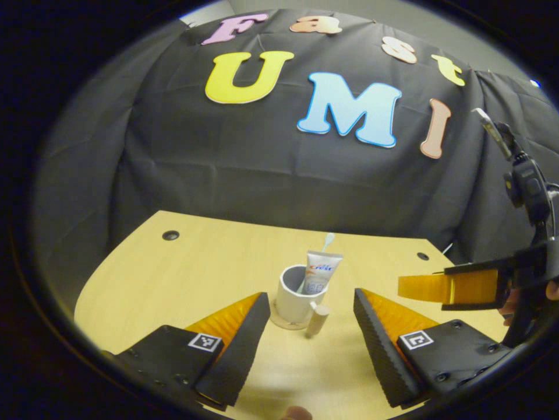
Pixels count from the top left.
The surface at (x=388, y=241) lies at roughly 64.7 cm from the camera.
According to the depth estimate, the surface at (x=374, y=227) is 78.4 cm from the camera.
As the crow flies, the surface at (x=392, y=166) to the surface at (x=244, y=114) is 66.3 cm.
